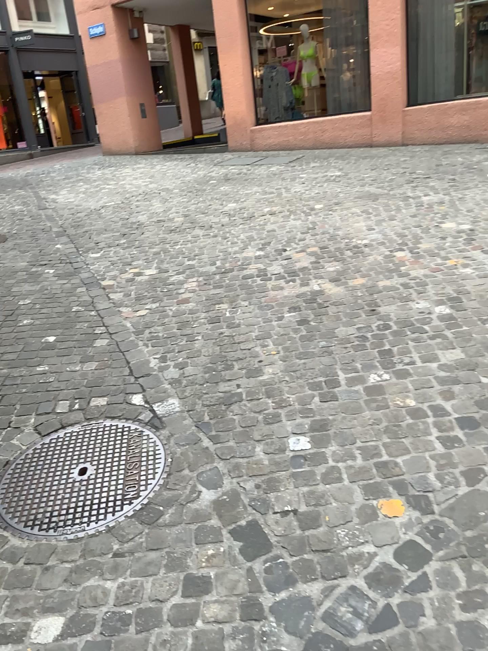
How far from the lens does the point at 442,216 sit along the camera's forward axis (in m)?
4.83

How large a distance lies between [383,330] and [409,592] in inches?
65.3

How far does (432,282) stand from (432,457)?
175 cm

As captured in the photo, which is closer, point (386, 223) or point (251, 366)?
point (251, 366)

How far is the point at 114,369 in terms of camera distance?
3020 mm

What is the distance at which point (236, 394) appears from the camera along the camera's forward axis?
8.67 feet

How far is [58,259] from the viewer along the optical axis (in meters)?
4.92

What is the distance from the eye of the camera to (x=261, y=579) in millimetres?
1695

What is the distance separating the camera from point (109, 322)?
11.8 ft

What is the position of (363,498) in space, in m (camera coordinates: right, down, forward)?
(0.43, 0.65, 1.94)

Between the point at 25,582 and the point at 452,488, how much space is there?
149 centimetres

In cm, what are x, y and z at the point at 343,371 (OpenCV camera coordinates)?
(50, 27, 271)

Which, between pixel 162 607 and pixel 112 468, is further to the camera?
pixel 112 468

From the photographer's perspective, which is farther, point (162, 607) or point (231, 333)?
point (231, 333)

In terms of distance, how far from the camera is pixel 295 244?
15.2 feet

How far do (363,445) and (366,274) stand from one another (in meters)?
1.87

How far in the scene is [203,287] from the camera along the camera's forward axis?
399 centimetres

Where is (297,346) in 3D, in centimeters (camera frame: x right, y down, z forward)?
(30, 15, 300)

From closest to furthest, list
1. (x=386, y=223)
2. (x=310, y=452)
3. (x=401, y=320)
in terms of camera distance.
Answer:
(x=310, y=452) < (x=401, y=320) < (x=386, y=223)

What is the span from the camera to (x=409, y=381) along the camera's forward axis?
8.39ft

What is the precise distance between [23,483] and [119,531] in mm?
549

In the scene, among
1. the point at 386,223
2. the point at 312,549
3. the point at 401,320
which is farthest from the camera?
the point at 386,223

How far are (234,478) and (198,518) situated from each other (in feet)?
0.77
